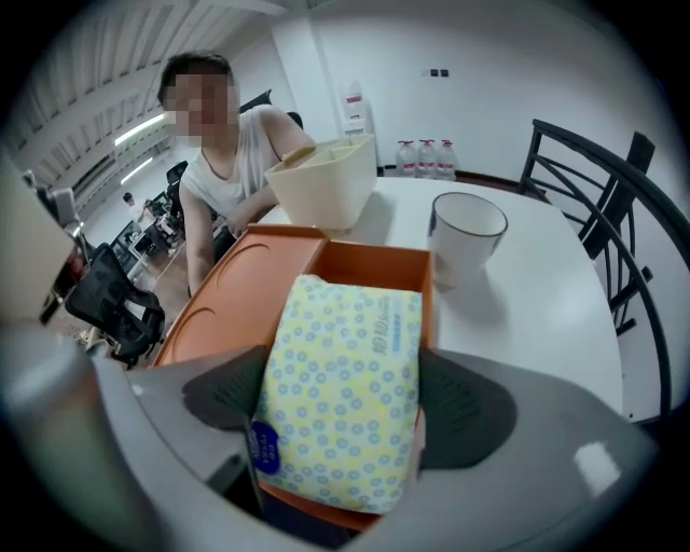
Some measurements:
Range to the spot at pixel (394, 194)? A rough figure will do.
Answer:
About 13 in.
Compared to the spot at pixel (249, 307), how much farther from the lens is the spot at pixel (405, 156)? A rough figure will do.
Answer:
About 60 in.
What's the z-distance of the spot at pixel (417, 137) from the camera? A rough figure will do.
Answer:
About 63 in.
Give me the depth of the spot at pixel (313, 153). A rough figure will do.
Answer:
About 12 in.
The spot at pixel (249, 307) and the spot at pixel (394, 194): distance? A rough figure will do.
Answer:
About 14 in.
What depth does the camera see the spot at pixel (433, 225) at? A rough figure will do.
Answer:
About 6 in.
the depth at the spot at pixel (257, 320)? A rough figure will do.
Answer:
About 5 in.
